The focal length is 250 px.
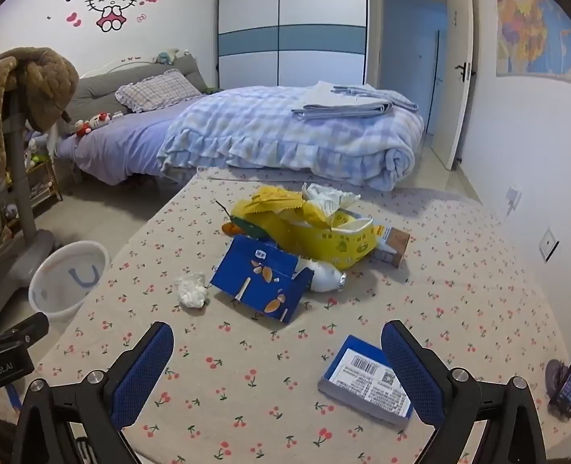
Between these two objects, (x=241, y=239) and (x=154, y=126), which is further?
(x=154, y=126)

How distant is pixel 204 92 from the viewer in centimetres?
204.7

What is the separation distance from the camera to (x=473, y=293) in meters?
0.29

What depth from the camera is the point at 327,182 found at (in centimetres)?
53.7

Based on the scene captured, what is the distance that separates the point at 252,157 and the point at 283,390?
0.47m

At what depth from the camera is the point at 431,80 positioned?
280.5 centimetres

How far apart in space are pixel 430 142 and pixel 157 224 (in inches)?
124.54

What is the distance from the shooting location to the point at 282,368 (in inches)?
8.46

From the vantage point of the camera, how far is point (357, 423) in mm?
166

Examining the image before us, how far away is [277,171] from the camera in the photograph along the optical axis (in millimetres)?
557

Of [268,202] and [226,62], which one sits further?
[226,62]

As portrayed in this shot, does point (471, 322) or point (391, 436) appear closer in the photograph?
point (391, 436)

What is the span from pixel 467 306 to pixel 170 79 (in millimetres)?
2262

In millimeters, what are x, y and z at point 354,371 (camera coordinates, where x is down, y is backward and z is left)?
(122, -188, -62)

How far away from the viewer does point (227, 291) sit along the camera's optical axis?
10.64 inches

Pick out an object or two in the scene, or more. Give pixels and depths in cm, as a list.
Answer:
- bed (277, 129): 51.6 cm
- crumpled tissue (193, 289): 27.1 cm
- cherry-print tablecloth (260, 372): 21.0 cm
- white bottle (326, 277): 28.1 cm
- yellow wrapper (276, 201): 27.1 cm
- small blue box (370, 379): 17.9 cm

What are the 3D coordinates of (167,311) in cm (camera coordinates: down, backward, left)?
(9.3, -26.1, 14.0)

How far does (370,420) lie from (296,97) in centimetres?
65.4
